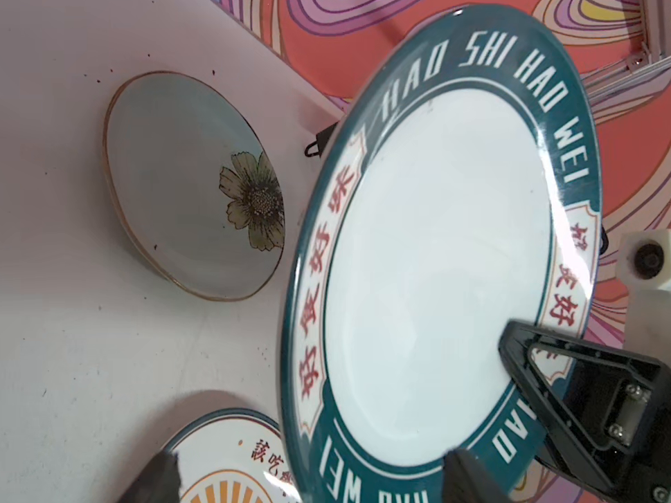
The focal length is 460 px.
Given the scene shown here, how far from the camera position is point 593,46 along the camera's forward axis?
76.6 cm

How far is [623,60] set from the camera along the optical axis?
2.618 ft

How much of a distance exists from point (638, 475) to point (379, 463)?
143 millimetres

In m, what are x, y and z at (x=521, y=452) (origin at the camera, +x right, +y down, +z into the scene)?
(0.092, 0.093, 0.245)

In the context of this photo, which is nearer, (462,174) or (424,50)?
(424,50)

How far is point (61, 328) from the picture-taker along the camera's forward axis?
280 millimetres

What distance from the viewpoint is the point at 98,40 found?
14.35 inches

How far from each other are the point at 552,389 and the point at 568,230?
0.075 metres

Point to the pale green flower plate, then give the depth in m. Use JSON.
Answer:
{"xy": [190, 180], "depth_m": 0.404}

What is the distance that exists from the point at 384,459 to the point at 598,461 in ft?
0.423

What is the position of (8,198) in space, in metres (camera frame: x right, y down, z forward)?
(-0.201, -0.031, 0.273)

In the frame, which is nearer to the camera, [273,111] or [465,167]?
[465,167]

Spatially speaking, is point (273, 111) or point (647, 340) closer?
point (647, 340)

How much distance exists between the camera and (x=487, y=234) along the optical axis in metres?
0.213

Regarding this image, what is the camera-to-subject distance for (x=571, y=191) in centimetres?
23.2

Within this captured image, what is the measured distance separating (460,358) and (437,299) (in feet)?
0.114

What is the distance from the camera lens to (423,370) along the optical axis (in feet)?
0.651

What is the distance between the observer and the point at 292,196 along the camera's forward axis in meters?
0.540
